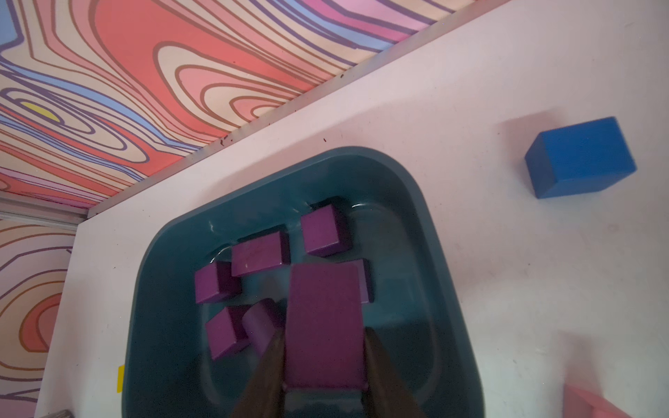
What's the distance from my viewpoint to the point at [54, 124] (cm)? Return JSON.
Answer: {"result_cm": 30.1}
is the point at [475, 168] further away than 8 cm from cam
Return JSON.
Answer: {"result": true}
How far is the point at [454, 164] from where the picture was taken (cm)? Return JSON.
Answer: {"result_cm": 17.9}
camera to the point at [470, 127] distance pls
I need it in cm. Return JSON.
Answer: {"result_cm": 18.1}
